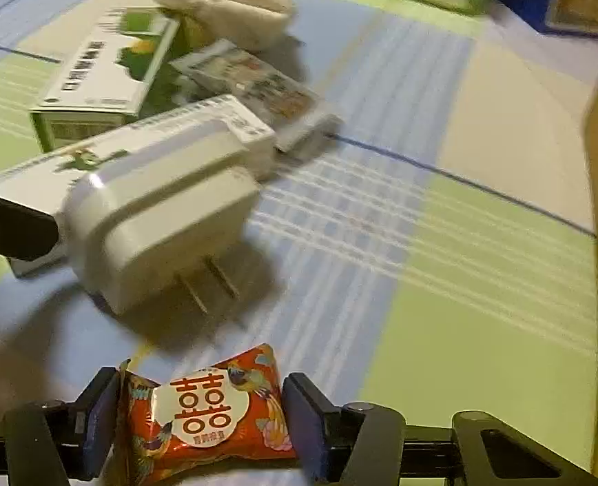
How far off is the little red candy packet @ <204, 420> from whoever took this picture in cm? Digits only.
12.9
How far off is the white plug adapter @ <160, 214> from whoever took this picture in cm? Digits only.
14.6
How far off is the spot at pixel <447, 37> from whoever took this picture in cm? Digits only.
35.7
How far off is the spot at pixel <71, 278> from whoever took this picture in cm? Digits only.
18.9
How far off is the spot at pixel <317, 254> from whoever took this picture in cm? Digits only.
21.2
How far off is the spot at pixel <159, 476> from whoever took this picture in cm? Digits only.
12.7
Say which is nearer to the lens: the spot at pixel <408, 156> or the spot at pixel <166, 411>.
spot at pixel <166, 411>
